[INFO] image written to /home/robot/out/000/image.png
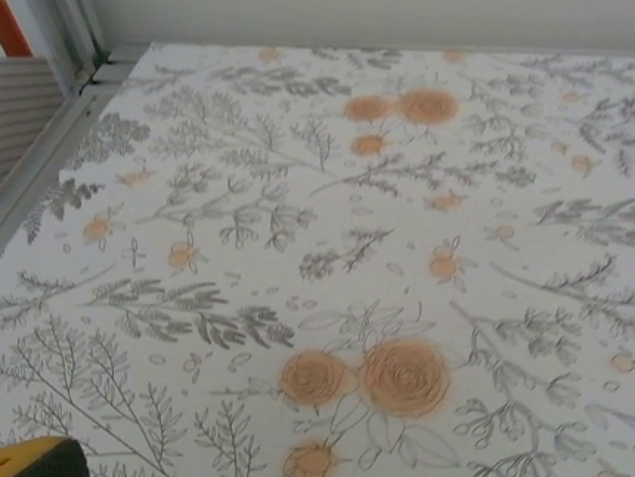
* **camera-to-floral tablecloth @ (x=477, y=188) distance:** 13.1 inches
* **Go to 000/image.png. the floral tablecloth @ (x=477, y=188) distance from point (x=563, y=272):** 2.8 inches
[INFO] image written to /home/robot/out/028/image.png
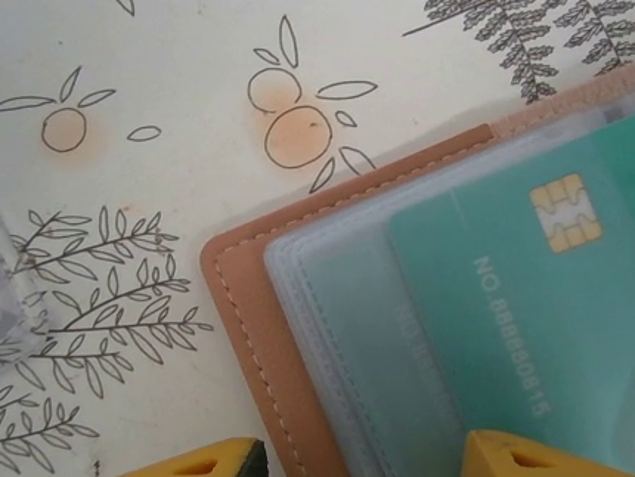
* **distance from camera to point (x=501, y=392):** 3.6 inches
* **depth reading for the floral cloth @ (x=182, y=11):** 4.4 inches
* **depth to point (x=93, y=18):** 4.4 inches
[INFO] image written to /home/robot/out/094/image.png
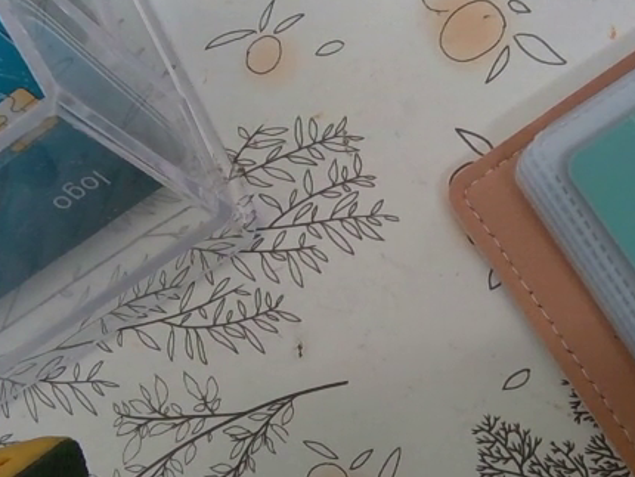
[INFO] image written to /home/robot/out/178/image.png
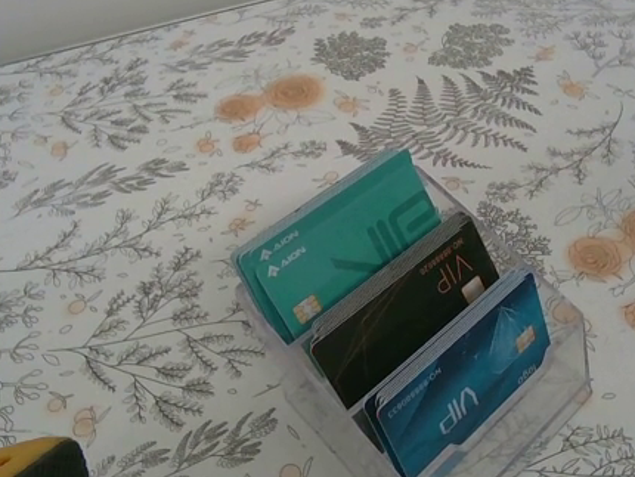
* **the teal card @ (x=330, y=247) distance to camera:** 9.4 inches
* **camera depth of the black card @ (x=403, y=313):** 9.2 inches
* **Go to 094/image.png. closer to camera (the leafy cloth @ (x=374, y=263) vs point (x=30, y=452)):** Point (x=30, y=452)
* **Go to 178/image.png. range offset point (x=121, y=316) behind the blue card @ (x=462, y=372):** 3.3 inches
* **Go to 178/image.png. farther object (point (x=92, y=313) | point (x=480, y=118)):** Point (x=480, y=118)
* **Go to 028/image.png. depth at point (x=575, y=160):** 3.7 inches
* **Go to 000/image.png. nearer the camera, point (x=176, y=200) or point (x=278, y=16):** Point (x=176, y=200)
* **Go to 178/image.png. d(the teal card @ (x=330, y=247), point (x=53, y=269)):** 7.1 inches
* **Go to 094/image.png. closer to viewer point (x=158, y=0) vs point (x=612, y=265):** Point (x=612, y=265)
